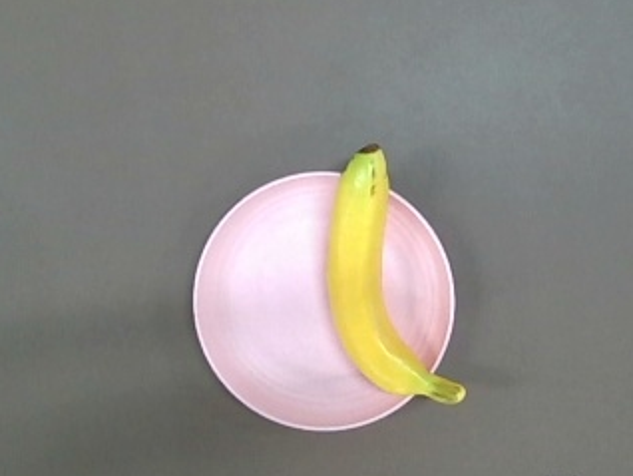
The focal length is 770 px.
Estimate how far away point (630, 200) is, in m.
0.597
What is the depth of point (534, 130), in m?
0.595
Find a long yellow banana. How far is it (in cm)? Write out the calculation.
Position in the image: (373, 341)
Endpoints: (340, 185), (412, 394)
Size in the image = √((412 − 340)² + (394 − 185)²) = 221 px
Real size ≈ 16.3 cm
Distance = focal length × real size ÷ size in the image = 770 × 16.3 ÷ 221 = 56.8 cm
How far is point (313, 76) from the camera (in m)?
0.594
